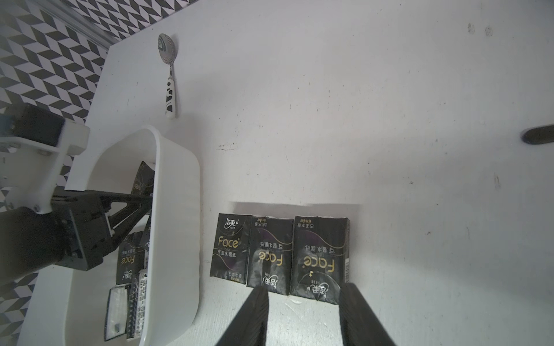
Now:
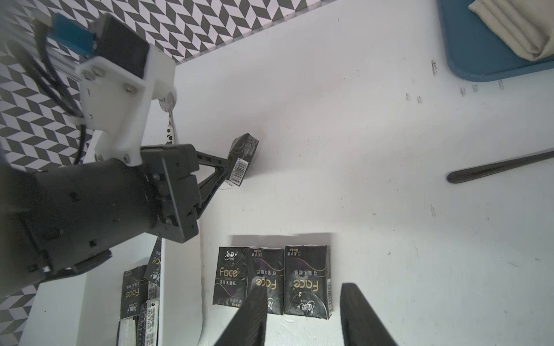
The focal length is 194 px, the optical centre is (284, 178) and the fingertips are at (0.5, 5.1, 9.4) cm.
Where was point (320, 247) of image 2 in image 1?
[339, 220]
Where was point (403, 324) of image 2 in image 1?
[442, 320]
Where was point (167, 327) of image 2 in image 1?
[157, 301]
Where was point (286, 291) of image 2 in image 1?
[295, 269]
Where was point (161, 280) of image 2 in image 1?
[150, 253]
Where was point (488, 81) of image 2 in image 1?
out of view
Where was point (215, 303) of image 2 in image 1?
[212, 275]
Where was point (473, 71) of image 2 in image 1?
out of view
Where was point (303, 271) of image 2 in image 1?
[316, 247]
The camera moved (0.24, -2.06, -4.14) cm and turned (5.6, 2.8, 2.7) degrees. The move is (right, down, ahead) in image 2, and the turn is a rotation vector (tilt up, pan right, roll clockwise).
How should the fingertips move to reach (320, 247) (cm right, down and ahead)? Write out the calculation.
Same point in image 1: (339, 220)
Lens distortion: small
With the camera's turn undone = (339, 220) rotated by (-5.6, -2.8, -2.7) degrees = (333, 237)
Disparity in x = 333 - 320 = 13 px
Pixels from centre = 333 - 284 = 49 px
Depth = (focal length × move right - pixels from centre × move ahead) / disparity = (194 × 0.24 - 49 × (-4.14)) / 13 = (46.56 - (-202.86)) / 13 = 249.42 / 13 = 19.2 cm
Right of the camera ≈ 3.5 cm
Down from the camera ≈ 6.4 cm
Offset = (right, down, depth) - fingertips = (3.5, 6.4, 19.2) - (0.5, 5.1, 9.4) = (3.0, 1.3, 9.8) cm
Between the fingers? no
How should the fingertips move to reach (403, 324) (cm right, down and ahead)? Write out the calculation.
Same point in image 1: (442, 320)
Lens distortion: small
With the camera's turn undone = (442, 320) rotated by (-5.6, -2.8, -2.7) degrees = (445, 337)
Disparity in x = 445 - 403 = 42 px
Pixels from centre = 445 - 284 = 161 px
Depth = (focal length × move right - pixels from centre × move ahead) / disparity = (194 × 0.24 - 161 × (-4.14)) / 42 = (46.56 - (-666.54)) / 42 = 713.1 / 42 = 17.0 cm
Right of the camera ≈ 10.4 cm
Down from the camera ≈ 12.0 cm
Offset = (right, down, depth) - fingertips = (10.4, 12.0, 17.0) - (0.5, 5.1, 9.4) = (9.9, 6.9, 7.6) cm
Between the fingers? no
